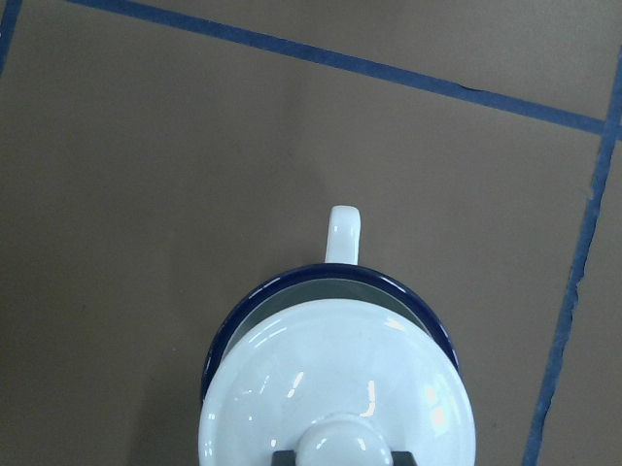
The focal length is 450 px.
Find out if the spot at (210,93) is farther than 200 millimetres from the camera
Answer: yes
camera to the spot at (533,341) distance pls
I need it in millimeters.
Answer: I'd say 289 millimetres.
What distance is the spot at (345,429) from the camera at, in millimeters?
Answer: The spot at (345,429) sits about 130 millimetres away.
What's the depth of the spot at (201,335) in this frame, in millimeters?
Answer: Approximately 289 millimetres.
